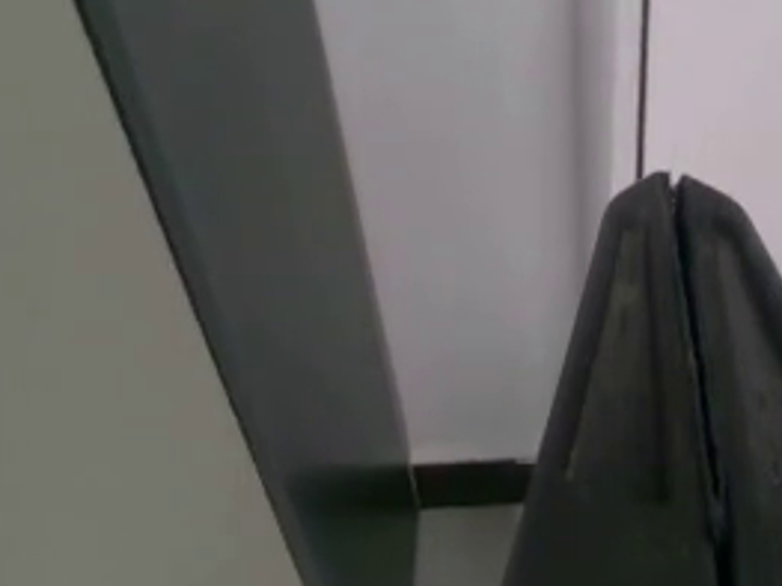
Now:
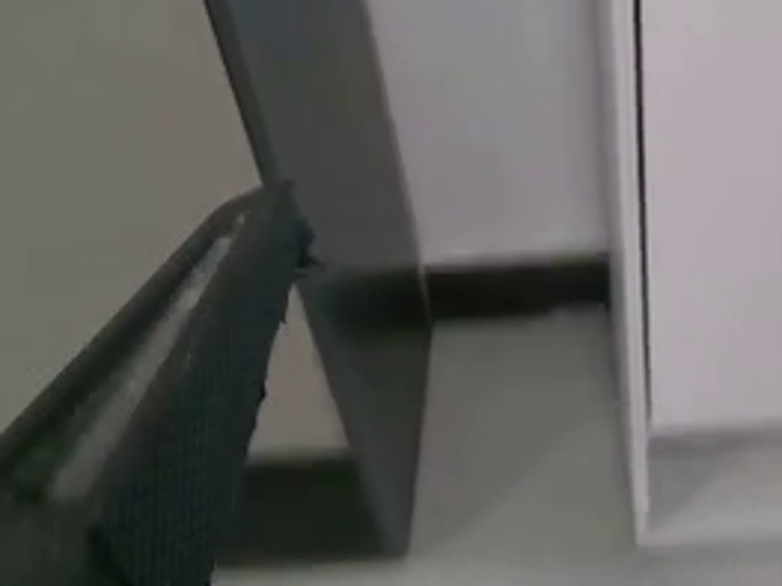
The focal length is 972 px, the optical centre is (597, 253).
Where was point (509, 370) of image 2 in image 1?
[494, 557]
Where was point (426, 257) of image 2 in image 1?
[416, 455]
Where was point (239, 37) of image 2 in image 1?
[274, 453]
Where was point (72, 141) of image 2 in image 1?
[118, 525]
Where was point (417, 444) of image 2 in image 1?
out of view
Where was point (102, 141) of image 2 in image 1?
[145, 524]
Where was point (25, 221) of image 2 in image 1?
[69, 574]
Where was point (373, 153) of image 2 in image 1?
[374, 403]
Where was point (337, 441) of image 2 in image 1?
out of view
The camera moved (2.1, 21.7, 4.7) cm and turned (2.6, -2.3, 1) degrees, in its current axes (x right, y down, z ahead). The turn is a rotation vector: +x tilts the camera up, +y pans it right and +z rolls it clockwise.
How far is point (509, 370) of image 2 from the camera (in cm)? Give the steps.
Match in image 1: (494, 557)
Lens distortion: small
Corrected for the turn = (494, 557) rotated by (-2.6, 2.3, -1) degrees = (538, 606)
Shift in y = 606 - 370 = 236 px
Pixels from centre = 606 - 253 = 353 px
Depth = (focal length * move down - pixels from centre * move ahead) / shift = (972 * 21.7 - 353 * 4.7) / 236 = (21092.4 - 1659.1) / 236 = 19433.3 / 236 = 82.3 cm
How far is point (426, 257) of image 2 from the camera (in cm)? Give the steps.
Match in image 1: (416, 455)
Lens distortion: small
Corrected for the turn = (416, 455) rotated by (-2.6, 2.3, -1) degrees = (458, 503)
Shift in y = 503 - 257 = 246 px
Pixels from centre = 503 - 253 = 250 px
Depth = (focal length * move down - pixels from centre * move ahead) / shift = (972 * 21.7 - 250 * 4.7) / 246 = (21092.4 - 1175) / 246 = 19917.4 / 246 = 81.0 cm
